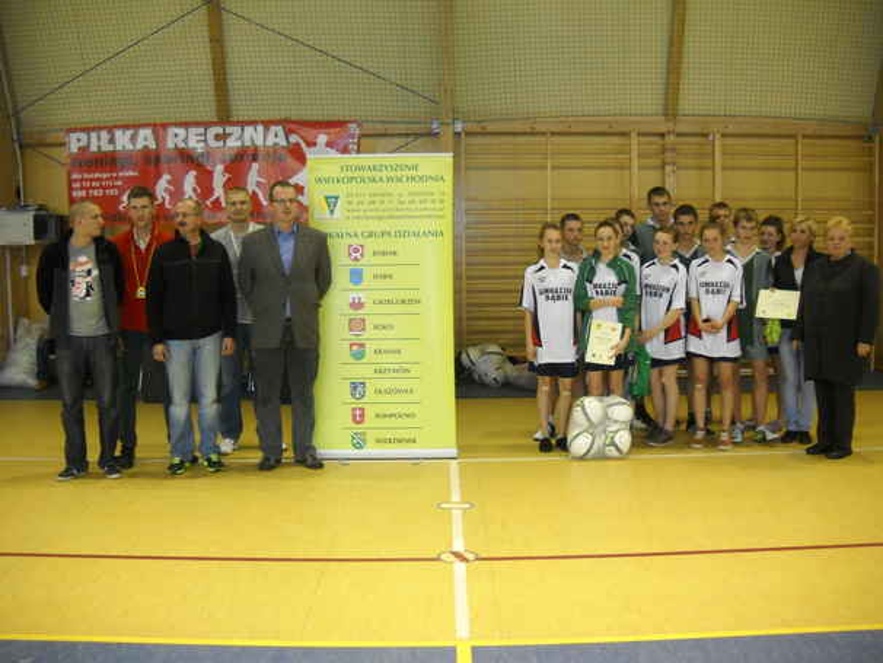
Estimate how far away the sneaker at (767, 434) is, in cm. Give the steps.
Opposite edges: (754, 433), (781, 433)
Real size parallel to the image plane ≈ 19.7 cm
Apparent size = 781 − 754 = 27 px
Focal length ≈ 970 px
Depth = focal length × real size ÷ apparent size = 970 × 19.7 ÷ 27 = 707.7 cm
